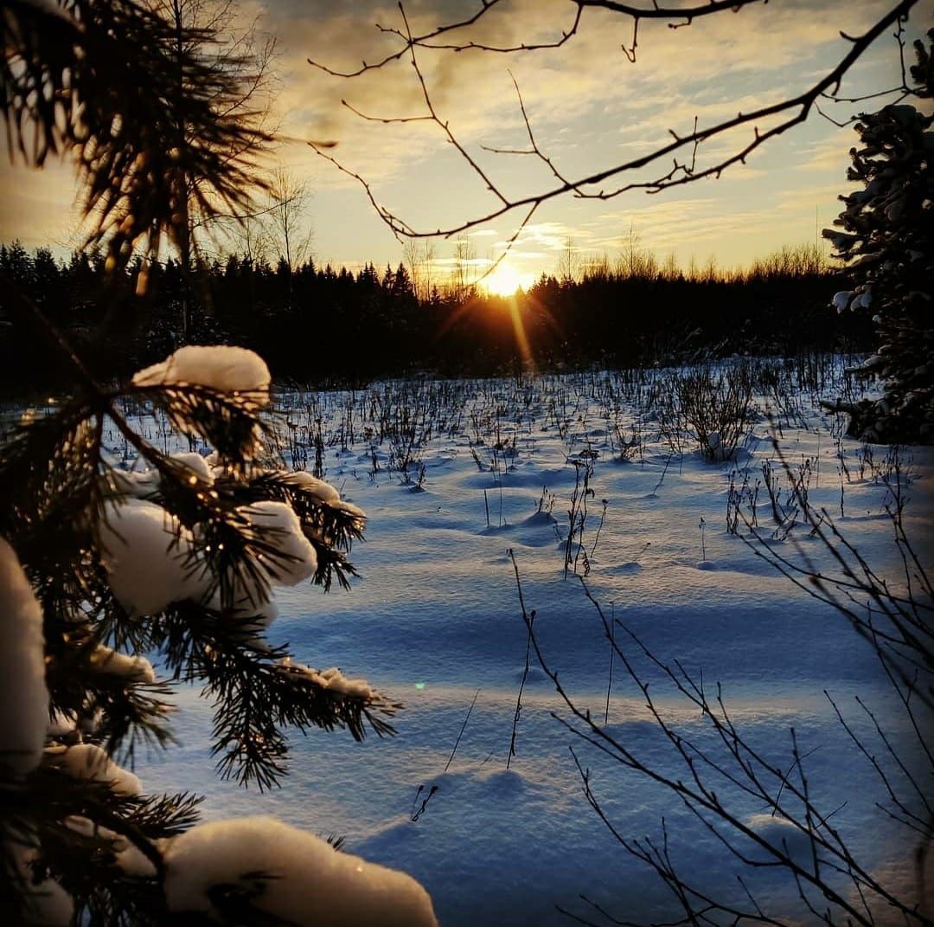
**Find the distance between the snow mound at pixel [148, 557] and the camera.**
It's 26.8 inches away.

**At what distance from the camera does the spot at pixel [142, 261] appear?**
Around 28.7 inches.

**How far is the snow clump on branch at pixel [209, 369] from where the picture was taken?**
It's about 26.8 inches away.

**Give the 3D distance separating the snow mound at pixel [148, 557] and the snow clump on branch at pixel [209, 369].**
I get 6.7 inches.

**how far away is the spot at pixel [123, 525] from the camera in this shot**
26.9 inches, roughly.

**Which is closer to the camera if you compare the spot at pixel [339, 516] and the spot at pixel [41, 503]?**
The spot at pixel [41, 503].

